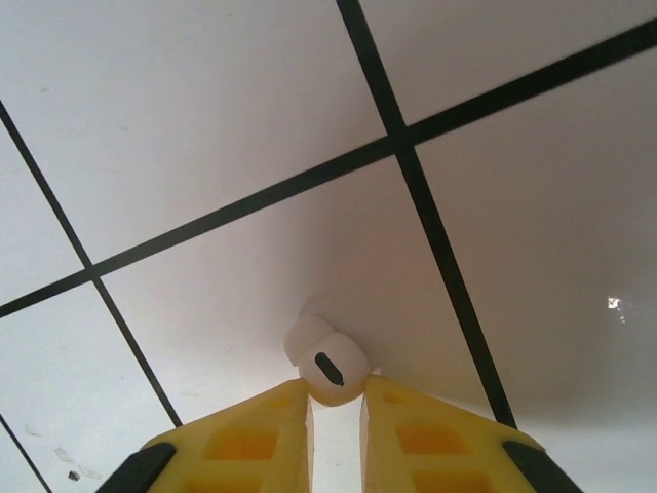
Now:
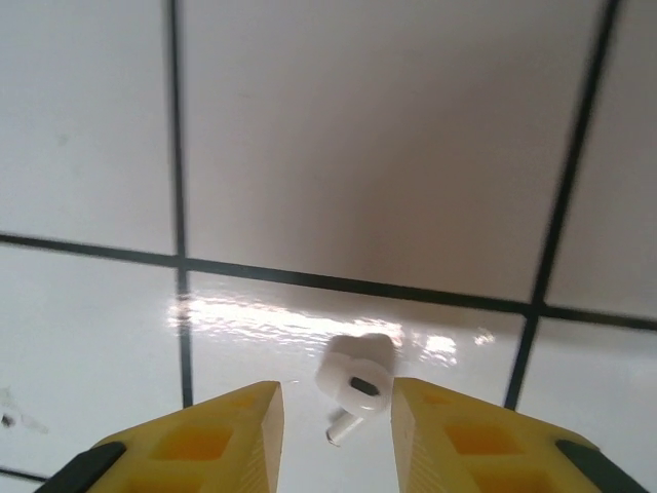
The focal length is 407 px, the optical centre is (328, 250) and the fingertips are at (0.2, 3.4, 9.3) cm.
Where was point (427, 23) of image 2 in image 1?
out of view
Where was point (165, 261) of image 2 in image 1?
[81, 278]
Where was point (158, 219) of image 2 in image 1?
[58, 241]
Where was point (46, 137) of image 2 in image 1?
out of view
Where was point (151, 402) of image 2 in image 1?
[145, 420]
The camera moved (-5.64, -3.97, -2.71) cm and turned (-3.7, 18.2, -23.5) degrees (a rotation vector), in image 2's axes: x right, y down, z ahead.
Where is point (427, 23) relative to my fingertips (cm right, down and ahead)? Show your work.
In image 1: out of view, so can't triangulate
Depth: about 9.1 cm
Right of the camera = (x - centre x) * depth / focal length = (427 - 328) * 9.1 / 407 = 2.2 cm
Down from the camera = (y - centre y) * depth / focal length = (23 - 250) * 9.1 / 407 = -5.1 cm
Offset = (right, down, depth) - fingertips = (2.2, -5.1, 9.1) - (0.2, 3.4, 9.3) = (2.0, -8.5, -0.2) cm
Between the fingers? no
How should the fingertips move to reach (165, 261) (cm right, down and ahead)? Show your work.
In image 1: (81, 278)
Lens distortion: small
Corrected for the turn = (81, 278) rotated by (3.7, -18.2, 23.5) degrees = (-127, 92)
Parallax in x = -127 - 165 = -292 px
Pixels from centre = -127 - 328 = -455 px
Depth = (focal length * move right - pixels from centre * move ahead) / parallax = (407 * (-5.64) - (-455) * (-2.71)) / (-292) = (-2295.48 - 1233.05) / (-292) = -3528.53 / (-292) = 12.1 cm
Right of the camera = (x - centre x) * depth / focal length = (165 - 328) * 12.1 / 407 = -4.8 cm
Down from the camera = (y - centre y) * depth / focal length = (261 - 250) * 12.1 / 407 = 0.3 cm
Offset = (right, down, depth) - fingertips = (-4.8, 0.3, 12.1) - (0.2, 3.4, 9.3) = (-5.0, -3.1, 2.8) cm
Between the fingers? no
